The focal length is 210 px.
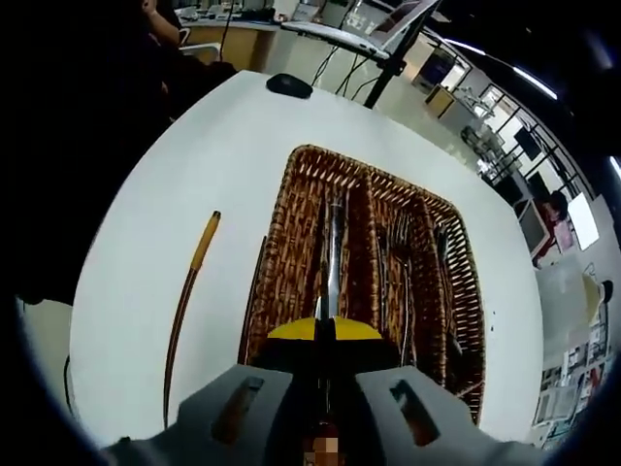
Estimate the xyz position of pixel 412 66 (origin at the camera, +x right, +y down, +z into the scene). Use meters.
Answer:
(2.852, -5.059, 4.552)

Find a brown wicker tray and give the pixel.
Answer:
[280, 223]

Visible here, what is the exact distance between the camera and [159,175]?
0.179 m

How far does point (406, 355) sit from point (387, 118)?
519 millimetres

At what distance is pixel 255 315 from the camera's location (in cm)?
11.2

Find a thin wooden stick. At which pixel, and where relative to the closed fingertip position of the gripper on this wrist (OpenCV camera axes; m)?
(184, 294), offset (-0.129, 0.003, 0.010)

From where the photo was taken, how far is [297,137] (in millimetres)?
291

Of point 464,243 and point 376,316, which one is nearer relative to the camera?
point 376,316

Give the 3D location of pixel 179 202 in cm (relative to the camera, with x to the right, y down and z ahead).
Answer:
(-15.1, -2.5, 17.5)

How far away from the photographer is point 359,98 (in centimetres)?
262.6

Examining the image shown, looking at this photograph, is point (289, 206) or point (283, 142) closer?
point (289, 206)

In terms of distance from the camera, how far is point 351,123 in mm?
375

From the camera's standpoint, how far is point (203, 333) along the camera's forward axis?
0.425ft

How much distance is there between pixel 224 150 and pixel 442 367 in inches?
13.67

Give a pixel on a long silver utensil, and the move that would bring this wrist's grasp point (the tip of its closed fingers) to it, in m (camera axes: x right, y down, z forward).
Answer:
[332,243], offset (-0.002, -0.037, 0.084)

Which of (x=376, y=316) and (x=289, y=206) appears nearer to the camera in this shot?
(x=376, y=316)

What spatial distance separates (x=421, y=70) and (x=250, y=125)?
23.315ft

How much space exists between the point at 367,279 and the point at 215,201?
16.8cm

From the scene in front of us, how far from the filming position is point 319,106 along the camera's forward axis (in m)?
0.371

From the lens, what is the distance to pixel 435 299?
18.0 cm

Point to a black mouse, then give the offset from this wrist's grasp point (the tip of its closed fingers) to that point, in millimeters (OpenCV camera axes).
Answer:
(289, 85), offset (-79, -341, 216)
